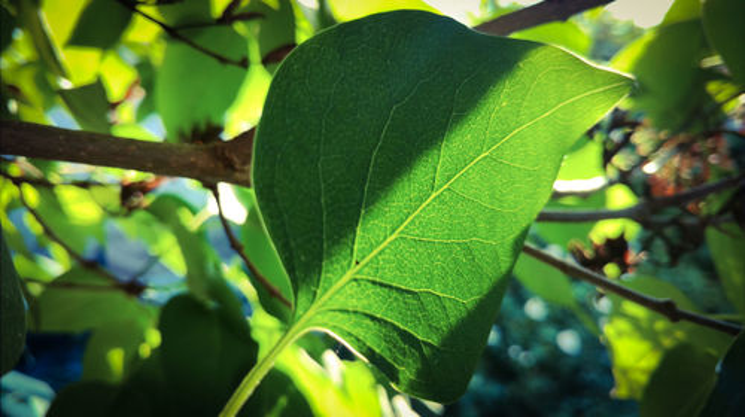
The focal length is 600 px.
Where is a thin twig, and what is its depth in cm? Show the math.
Pixel: (243, 253)
Edge pixels: (207, 186), (288, 307)
Span in pixels = √((288 - 207)² + (307 - 186)²) = 146 px
Real span ≈ 3.4 cm
Depth = focal length × real span / span in pixels = 600 × 3.4 / 146 = 14.0 cm
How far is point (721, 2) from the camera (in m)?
0.138
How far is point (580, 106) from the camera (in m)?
0.094
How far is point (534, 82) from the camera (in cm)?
9.2
